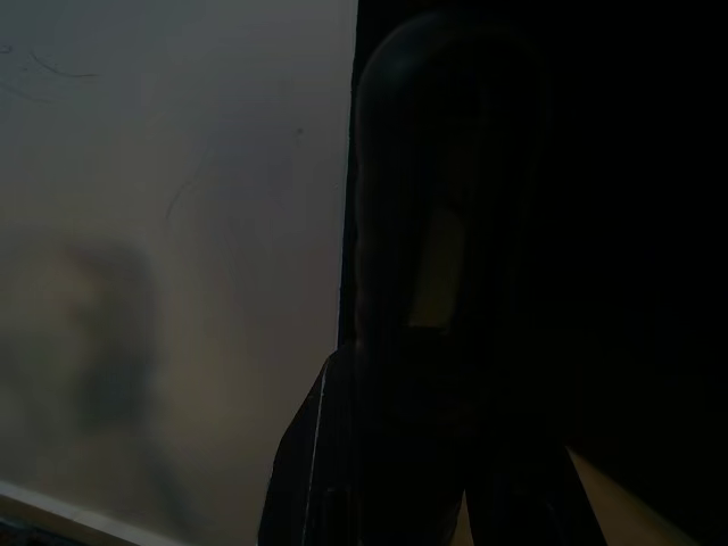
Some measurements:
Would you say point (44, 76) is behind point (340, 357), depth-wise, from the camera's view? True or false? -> True.
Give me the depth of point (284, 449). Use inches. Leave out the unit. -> 2.8
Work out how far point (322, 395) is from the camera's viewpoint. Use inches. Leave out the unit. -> 2.9
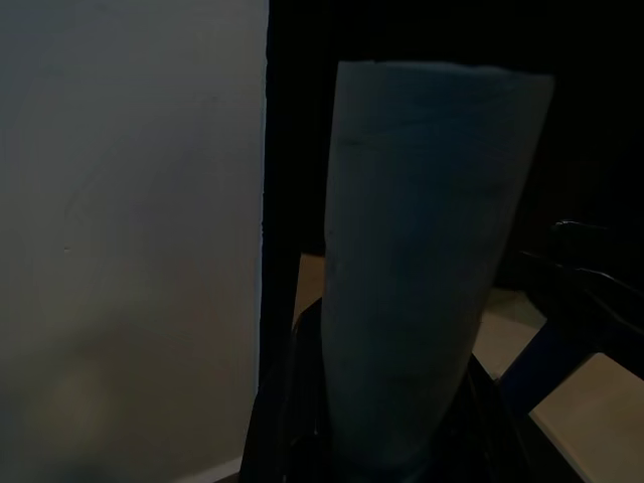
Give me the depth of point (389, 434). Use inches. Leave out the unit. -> 2.5
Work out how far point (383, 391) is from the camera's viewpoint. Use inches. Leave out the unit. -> 2.5
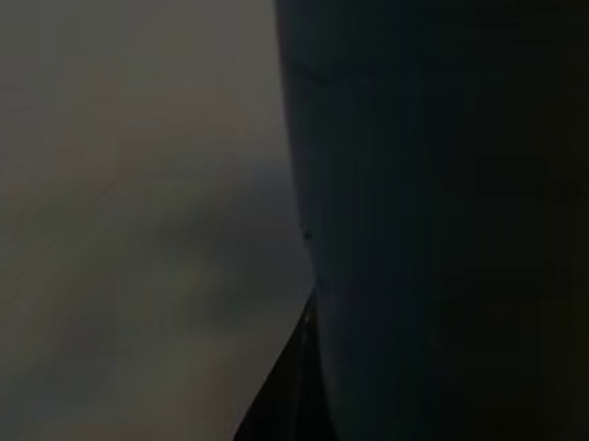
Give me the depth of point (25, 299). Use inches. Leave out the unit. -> 18.0
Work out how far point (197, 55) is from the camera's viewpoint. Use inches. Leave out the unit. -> 12.4
